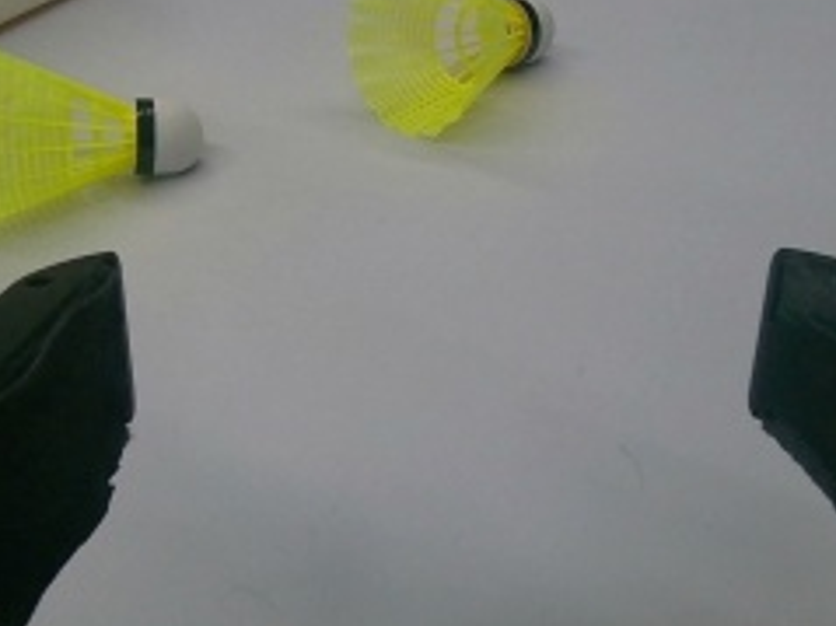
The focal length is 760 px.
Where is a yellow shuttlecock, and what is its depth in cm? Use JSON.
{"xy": [442, 36], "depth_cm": 30.1}
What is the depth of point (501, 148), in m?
0.267
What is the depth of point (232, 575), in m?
0.153
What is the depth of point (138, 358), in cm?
20.3
